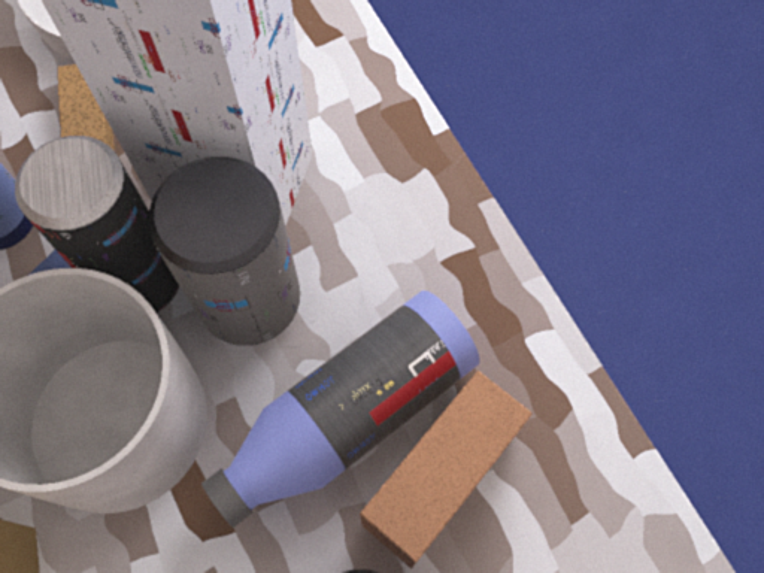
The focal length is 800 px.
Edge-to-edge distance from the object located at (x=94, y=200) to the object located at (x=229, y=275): 1.2 centimeters
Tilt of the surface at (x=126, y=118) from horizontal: 90°
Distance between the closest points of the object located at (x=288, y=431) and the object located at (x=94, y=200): 9.9 centimeters
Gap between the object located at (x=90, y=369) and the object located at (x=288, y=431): 1.8 centimeters
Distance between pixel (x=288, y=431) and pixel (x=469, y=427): 9.5 centimeters
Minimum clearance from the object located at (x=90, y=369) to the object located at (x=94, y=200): 0.9 centimeters
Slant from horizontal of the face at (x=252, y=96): 90°
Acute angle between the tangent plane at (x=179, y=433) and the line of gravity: 1°
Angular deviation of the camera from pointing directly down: 22°
